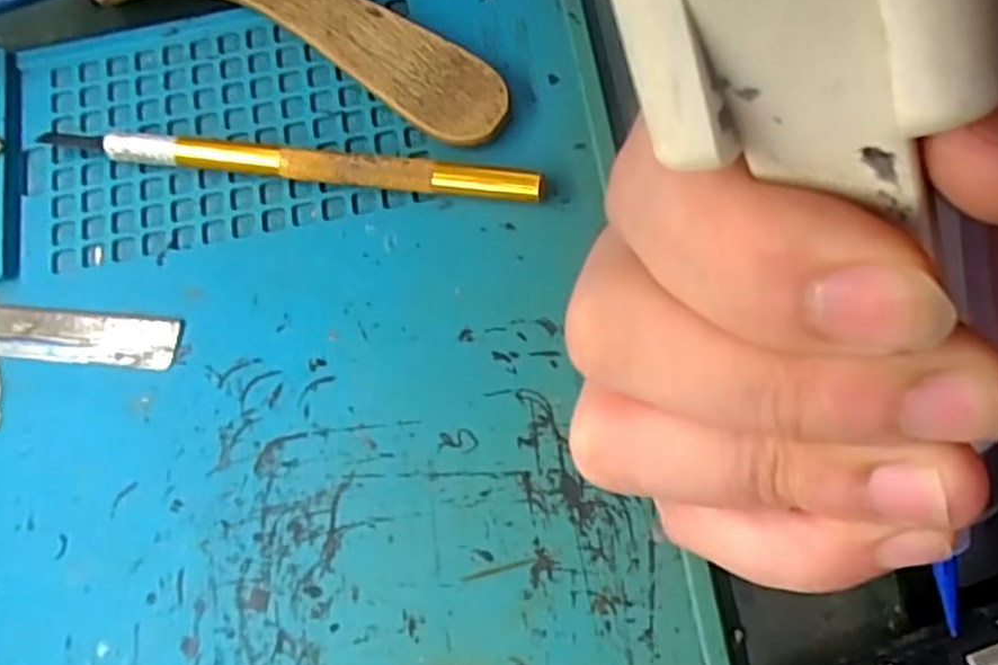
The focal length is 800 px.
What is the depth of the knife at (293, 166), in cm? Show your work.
Edges: (38, 137), (547, 189)
Actual size parallel to the image plane ~ 13.3 cm
Size in pixels = sqrt((547 - 38)**2 + (189 - 137)**2) = 512 px
Distance from the camera = focal length * actual size / size in pixels = 800 * 13.3 / 512 = 20.8 cm
